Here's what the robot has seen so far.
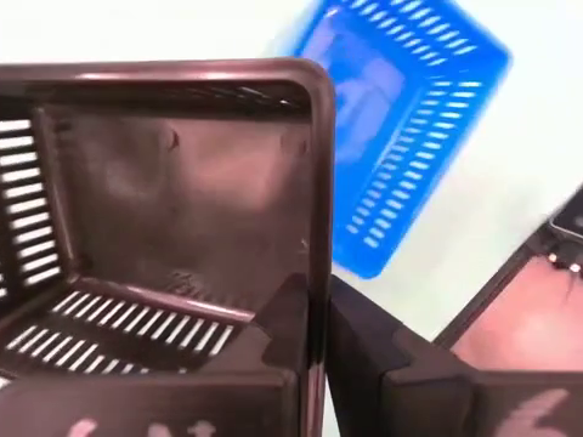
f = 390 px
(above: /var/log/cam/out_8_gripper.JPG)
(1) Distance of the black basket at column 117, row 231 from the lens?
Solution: 17.2 cm
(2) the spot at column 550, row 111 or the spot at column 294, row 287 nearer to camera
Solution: the spot at column 294, row 287
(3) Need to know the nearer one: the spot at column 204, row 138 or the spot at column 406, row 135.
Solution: the spot at column 204, row 138
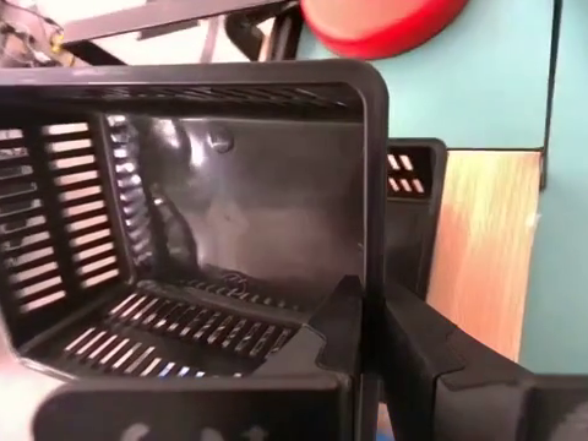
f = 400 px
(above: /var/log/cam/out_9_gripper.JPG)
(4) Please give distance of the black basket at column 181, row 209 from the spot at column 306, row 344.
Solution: 12.8 cm
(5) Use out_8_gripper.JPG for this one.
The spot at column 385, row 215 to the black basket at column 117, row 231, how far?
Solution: 15.6 cm
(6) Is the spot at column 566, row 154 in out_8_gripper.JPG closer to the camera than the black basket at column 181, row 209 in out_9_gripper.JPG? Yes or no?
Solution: no
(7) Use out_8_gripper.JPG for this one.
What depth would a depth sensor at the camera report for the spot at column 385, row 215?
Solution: 24.8 cm
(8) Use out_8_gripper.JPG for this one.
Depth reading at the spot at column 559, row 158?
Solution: 31.8 cm
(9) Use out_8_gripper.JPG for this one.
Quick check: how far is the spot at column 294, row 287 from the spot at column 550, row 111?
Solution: 30.5 cm
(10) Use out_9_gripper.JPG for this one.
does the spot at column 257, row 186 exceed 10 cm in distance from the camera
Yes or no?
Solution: yes
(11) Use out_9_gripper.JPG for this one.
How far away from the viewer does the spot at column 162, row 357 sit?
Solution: 16.4 cm
